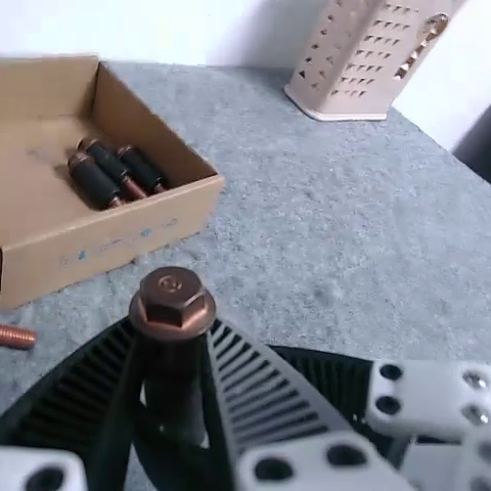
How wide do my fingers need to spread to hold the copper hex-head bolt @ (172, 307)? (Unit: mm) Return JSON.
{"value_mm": 20}
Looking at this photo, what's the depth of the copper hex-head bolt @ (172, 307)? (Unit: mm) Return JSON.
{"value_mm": 104}
